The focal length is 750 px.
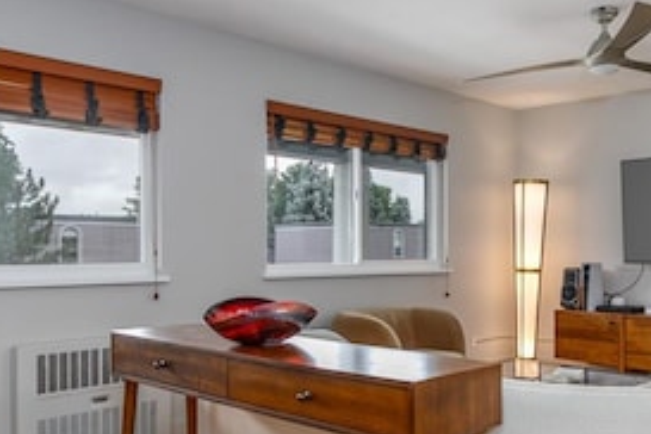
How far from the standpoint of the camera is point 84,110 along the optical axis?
12.5ft

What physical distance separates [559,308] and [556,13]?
8.59 ft

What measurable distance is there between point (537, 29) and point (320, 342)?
247 centimetres

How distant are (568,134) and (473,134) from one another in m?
0.77

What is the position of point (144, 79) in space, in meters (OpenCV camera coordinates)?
(-0.89, -0.69, 3.98)

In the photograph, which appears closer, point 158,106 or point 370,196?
point 158,106

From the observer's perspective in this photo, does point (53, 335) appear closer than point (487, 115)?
Yes

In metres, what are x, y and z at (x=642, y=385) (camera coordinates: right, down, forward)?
(0.93, 0.49, 2.10)

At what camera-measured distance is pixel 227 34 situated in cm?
434

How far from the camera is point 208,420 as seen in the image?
289 cm

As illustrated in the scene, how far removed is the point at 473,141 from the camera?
583 centimetres

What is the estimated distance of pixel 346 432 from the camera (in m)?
1.77

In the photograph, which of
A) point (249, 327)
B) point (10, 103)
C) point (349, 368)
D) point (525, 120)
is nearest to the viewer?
point (349, 368)

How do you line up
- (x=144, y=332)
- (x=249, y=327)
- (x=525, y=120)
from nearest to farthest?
1. (x=249, y=327)
2. (x=144, y=332)
3. (x=525, y=120)

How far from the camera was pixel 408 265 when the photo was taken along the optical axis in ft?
17.5

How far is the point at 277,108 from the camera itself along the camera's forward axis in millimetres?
4546

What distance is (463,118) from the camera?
5.75m

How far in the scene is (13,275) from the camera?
142 inches

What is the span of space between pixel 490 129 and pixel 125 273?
10.6 feet

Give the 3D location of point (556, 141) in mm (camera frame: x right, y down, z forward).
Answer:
(1876, -604, 5910)

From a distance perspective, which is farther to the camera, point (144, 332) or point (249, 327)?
point (144, 332)

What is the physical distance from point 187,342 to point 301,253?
2416 mm

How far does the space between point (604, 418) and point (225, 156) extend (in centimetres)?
299
